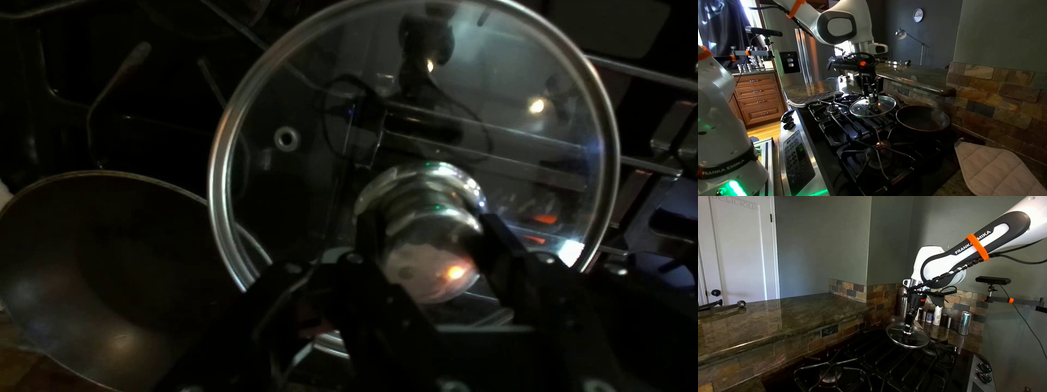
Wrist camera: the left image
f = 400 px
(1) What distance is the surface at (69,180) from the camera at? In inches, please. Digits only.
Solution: 9.2
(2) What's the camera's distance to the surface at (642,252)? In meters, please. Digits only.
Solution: 0.318
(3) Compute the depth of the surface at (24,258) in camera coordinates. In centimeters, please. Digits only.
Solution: 27.3
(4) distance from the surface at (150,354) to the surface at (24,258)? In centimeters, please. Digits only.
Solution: 11.7
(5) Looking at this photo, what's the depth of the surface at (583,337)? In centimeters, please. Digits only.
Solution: 8.4
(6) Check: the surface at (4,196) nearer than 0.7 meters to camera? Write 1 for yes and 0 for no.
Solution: 1
